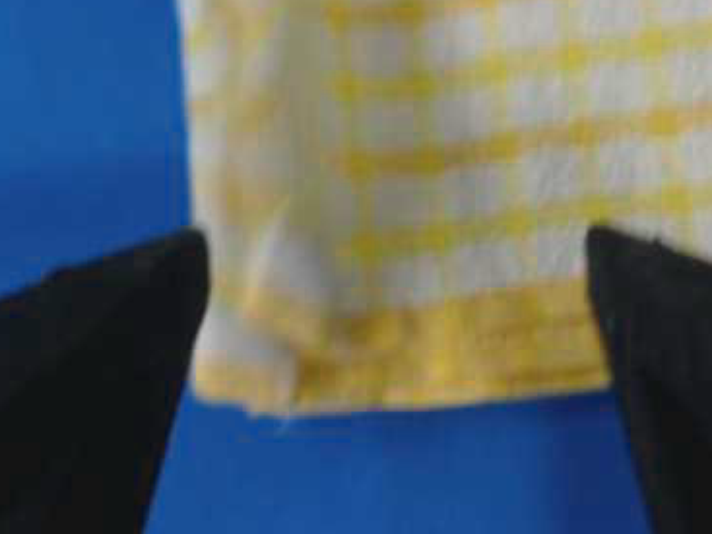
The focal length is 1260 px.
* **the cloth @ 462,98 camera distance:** 0.212 m
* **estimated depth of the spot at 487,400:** 0.203 m
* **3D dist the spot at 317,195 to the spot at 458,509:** 0.056 m
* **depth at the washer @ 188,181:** no washer visible
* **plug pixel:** no plug visible
